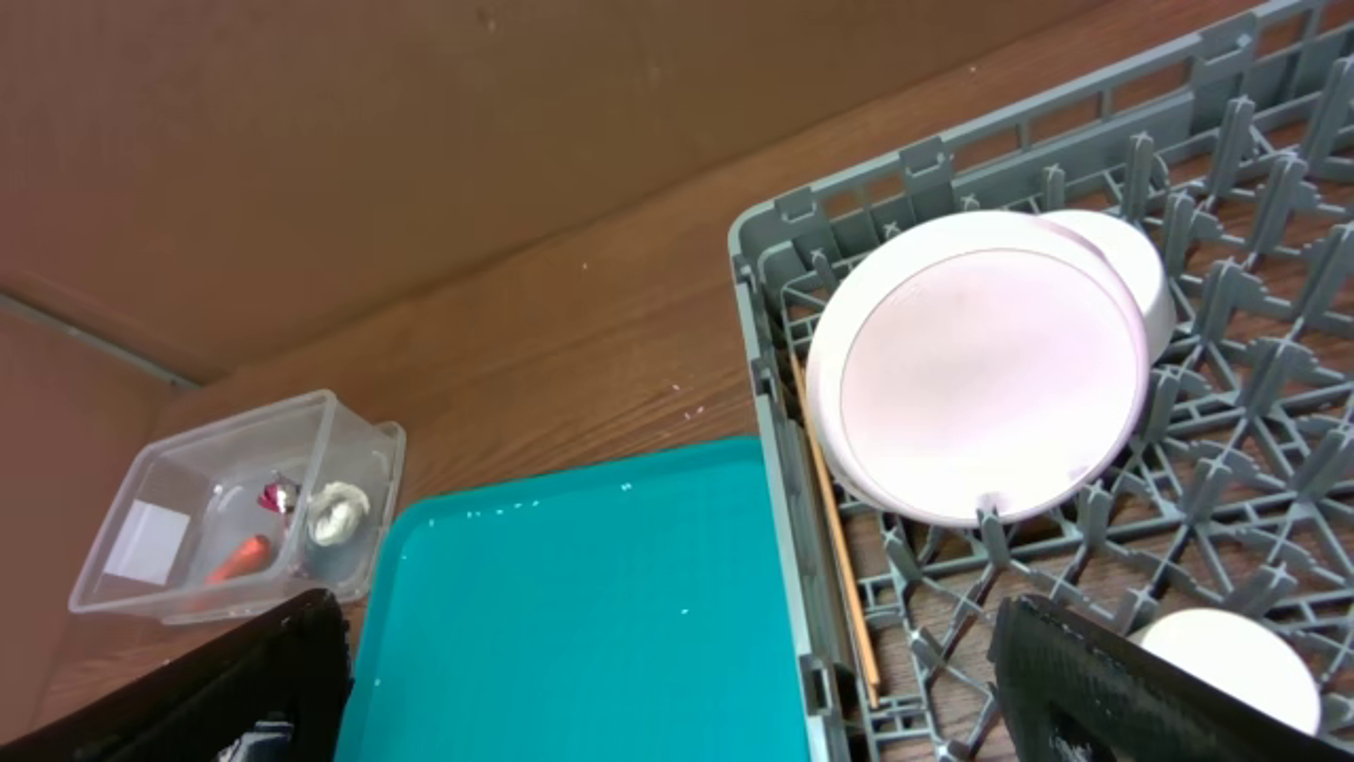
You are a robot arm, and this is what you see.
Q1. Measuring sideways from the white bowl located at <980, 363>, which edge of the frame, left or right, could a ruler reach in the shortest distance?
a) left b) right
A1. b

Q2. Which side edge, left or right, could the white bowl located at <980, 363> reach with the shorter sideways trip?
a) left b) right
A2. b

